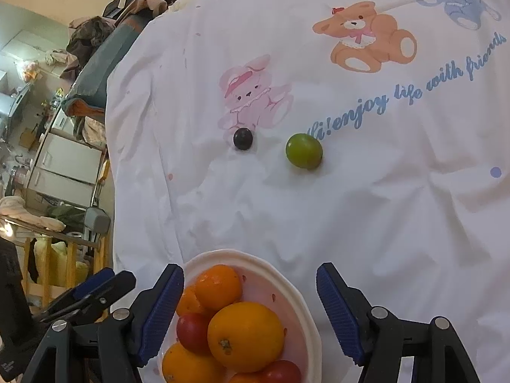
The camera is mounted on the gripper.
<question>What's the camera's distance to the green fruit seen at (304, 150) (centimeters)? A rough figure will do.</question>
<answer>It's about 19 cm away.</answer>
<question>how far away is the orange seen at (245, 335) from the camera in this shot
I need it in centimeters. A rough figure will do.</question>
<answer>About 15 cm from the camera.</answer>
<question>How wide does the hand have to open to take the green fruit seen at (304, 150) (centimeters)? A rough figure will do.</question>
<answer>The green fruit seen at (304, 150): about 3 cm.</answer>
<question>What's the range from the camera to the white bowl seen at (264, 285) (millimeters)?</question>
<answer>Roughly 194 mm from the viewpoint.</answer>
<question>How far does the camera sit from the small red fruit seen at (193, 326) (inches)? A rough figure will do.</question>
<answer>Looks like 7 in.</answer>
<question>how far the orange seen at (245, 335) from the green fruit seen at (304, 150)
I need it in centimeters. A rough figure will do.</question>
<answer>They're about 16 cm apart.</answer>
